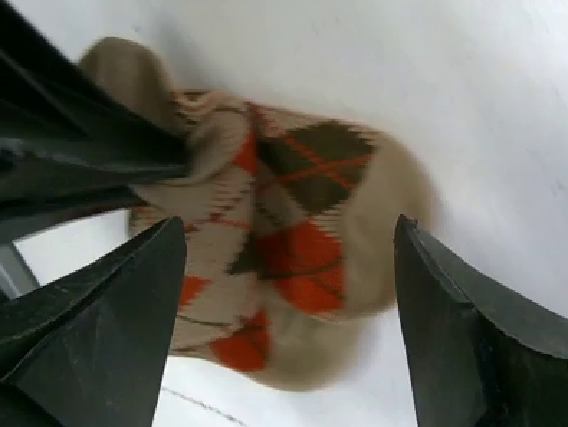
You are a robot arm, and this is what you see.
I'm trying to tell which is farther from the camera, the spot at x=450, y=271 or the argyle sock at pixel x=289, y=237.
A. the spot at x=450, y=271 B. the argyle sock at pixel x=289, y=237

B

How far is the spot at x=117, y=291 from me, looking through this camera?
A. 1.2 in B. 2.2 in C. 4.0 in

C

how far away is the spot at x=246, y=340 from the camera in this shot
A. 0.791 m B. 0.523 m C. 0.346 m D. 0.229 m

D

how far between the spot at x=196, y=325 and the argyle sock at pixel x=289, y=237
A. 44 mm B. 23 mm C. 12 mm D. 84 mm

A

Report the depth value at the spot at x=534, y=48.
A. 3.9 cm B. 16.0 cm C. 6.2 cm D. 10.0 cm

B

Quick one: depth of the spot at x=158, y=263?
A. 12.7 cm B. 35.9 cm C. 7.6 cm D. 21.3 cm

A

